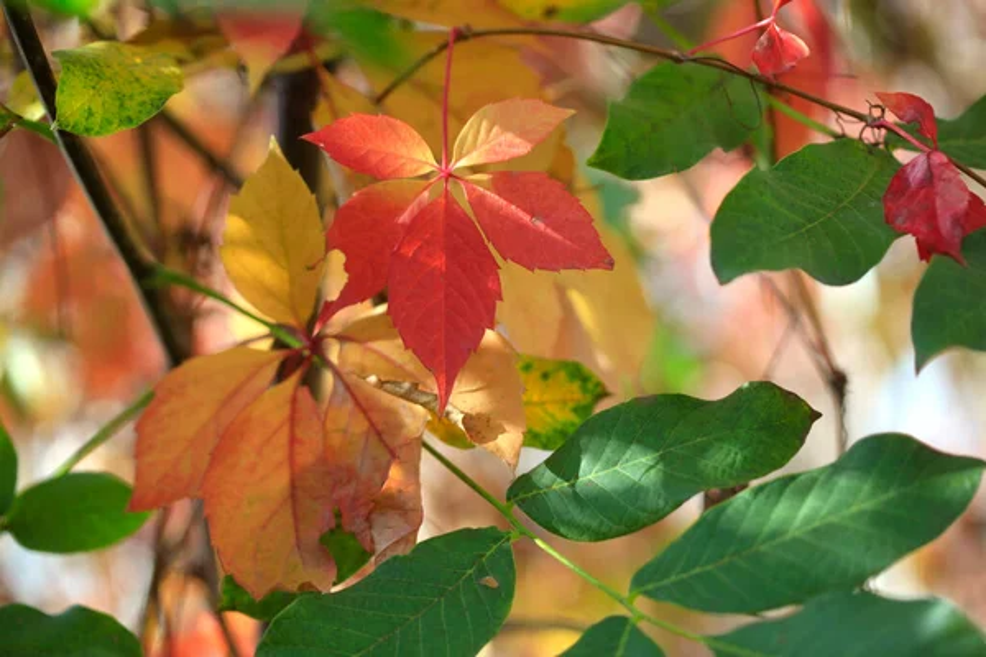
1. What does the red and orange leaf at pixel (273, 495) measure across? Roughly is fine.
5 centimetres
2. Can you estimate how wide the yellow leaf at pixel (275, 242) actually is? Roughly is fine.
4 centimetres
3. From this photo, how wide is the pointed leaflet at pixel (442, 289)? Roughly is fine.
4 centimetres
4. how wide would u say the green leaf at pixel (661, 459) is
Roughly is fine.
4 centimetres
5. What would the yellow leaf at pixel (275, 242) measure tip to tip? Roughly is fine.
7 centimetres
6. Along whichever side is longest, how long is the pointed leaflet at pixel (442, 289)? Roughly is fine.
8 centimetres
